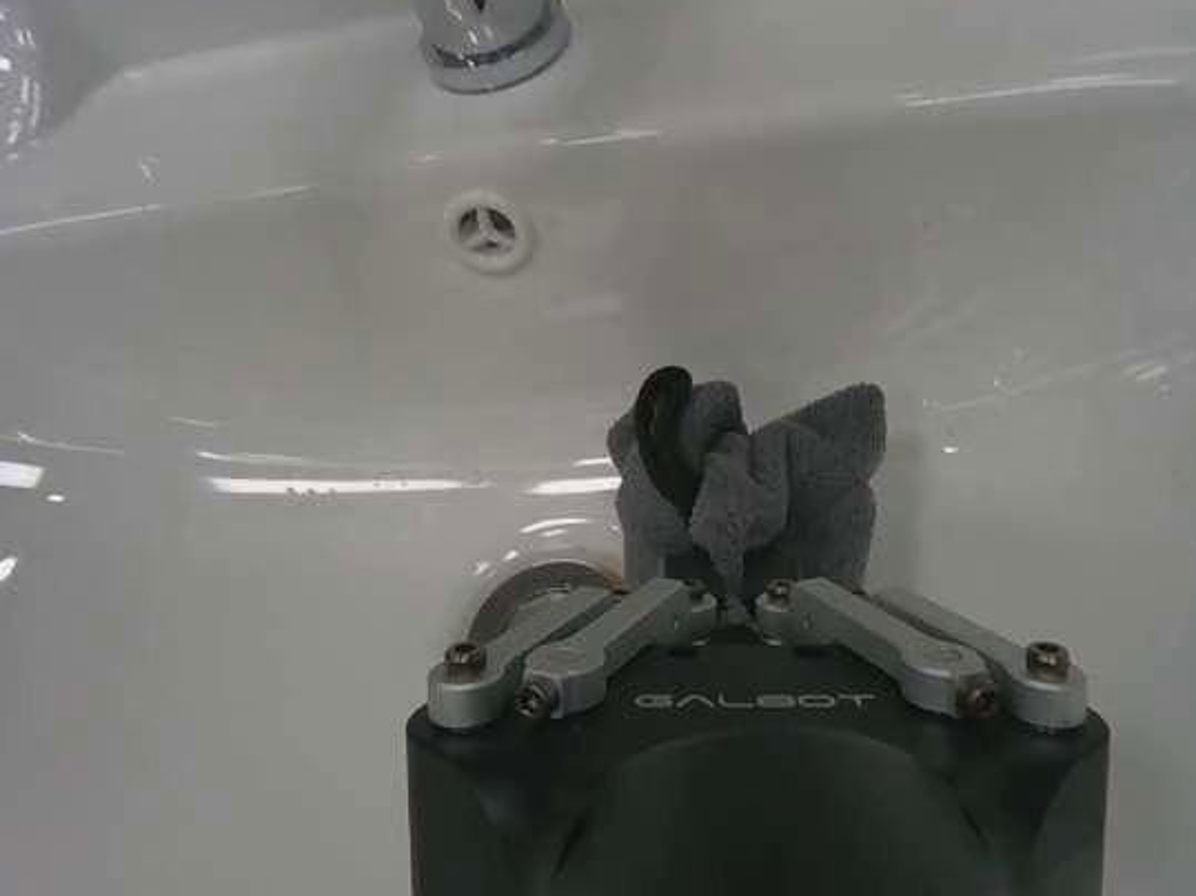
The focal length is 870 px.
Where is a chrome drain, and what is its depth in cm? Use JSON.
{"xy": [493, 236], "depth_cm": 26.7}
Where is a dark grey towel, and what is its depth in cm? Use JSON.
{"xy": [784, 508], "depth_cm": 20.3}
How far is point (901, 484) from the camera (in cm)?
26.3
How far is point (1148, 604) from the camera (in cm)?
22.3
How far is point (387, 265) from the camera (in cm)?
27.8
